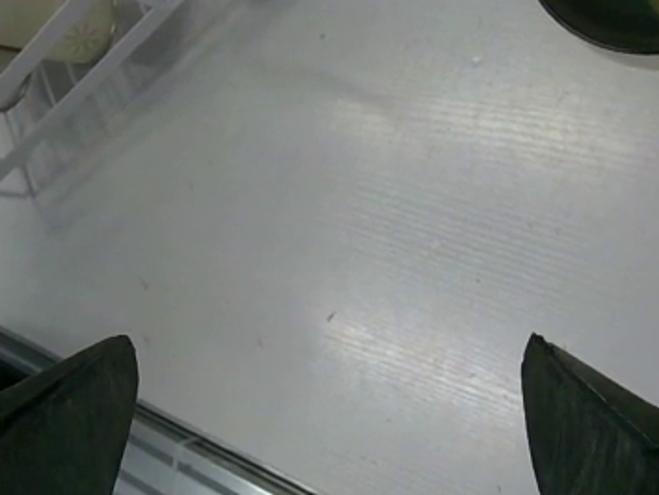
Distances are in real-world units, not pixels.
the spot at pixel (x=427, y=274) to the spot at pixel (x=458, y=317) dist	32 mm.
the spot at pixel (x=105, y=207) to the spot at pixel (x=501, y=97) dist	324 mm.
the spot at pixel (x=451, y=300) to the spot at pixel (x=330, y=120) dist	141 mm.
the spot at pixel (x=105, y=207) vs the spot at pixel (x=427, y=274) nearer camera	The spot at pixel (x=427, y=274).
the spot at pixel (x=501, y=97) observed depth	409 mm.
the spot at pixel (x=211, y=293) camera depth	516 mm.
